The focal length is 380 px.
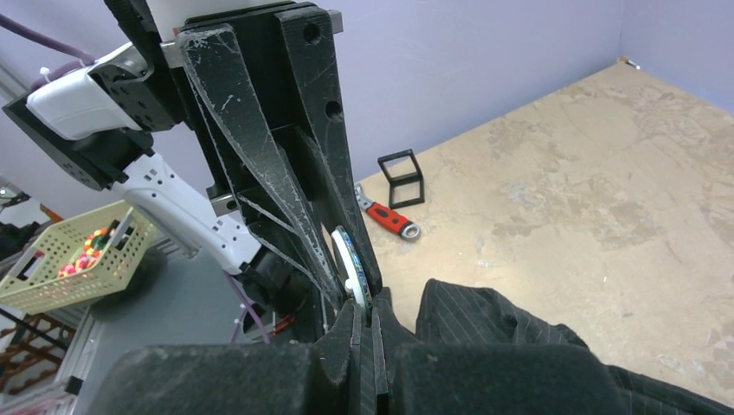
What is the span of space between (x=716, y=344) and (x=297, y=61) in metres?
0.511

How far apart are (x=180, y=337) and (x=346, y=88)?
22.46 inches

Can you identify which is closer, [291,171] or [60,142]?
[291,171]

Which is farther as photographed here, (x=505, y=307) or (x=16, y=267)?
(x=16, y=267)

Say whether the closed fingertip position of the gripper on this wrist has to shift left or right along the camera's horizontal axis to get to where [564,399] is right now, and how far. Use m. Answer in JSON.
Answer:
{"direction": "right", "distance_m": 0.018}

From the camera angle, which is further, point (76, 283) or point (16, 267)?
point (16, 267)

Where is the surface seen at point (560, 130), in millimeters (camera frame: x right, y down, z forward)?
(352, -155, 703)

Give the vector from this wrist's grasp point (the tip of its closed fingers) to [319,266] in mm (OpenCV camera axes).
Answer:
(-20, -14, 8)

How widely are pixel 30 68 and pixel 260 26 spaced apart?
692 millimetres

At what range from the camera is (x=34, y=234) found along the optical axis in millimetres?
1386

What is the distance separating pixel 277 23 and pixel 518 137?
66.8 cm

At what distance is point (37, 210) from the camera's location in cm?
133.7

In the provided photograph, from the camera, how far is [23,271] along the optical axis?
843mm

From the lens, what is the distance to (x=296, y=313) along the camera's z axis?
2.069ft

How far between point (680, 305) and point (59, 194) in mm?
1192

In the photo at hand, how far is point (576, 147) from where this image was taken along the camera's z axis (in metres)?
0.659

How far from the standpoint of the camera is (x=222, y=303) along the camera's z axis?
2.376 ft

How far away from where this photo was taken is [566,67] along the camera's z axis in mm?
786

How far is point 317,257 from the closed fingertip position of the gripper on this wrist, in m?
0.028

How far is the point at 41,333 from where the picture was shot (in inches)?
79.73

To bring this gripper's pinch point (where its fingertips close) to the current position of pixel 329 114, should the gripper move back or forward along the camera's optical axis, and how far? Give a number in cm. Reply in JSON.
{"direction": "forward", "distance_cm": 2.3}

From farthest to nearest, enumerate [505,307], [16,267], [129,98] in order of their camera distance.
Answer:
[16,267], [505,307], [129,98]

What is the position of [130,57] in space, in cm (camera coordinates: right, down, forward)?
(-18.1, -11.5, 27.6)

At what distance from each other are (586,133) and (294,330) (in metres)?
0.615

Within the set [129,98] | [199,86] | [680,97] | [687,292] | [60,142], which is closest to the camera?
[199,86]

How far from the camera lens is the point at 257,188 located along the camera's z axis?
186 millimetres

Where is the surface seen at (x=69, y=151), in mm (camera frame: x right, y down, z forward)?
(-340, -68, 415)
